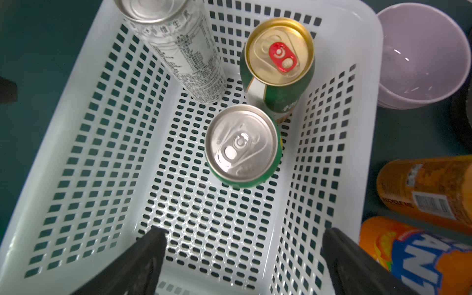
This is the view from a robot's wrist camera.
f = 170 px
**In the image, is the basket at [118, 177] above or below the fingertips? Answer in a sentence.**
The basket at [118, 177] appears above the fingertips in the image.

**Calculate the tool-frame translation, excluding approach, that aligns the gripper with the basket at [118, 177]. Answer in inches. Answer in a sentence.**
Shift 5.9 in left and 1.4 in down.

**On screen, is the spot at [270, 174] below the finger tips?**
No.

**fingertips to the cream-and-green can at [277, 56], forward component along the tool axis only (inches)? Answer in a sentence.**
It's 3.4 in.

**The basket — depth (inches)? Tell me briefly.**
Approximately 8.0 in.

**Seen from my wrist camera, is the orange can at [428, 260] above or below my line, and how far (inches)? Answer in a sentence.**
It's 1.9 in down.

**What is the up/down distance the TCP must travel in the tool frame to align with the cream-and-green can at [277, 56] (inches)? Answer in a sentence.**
I'd say 3.4 in up.

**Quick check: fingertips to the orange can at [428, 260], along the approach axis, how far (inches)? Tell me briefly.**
Roughly 0.7 in ahead of the tips.

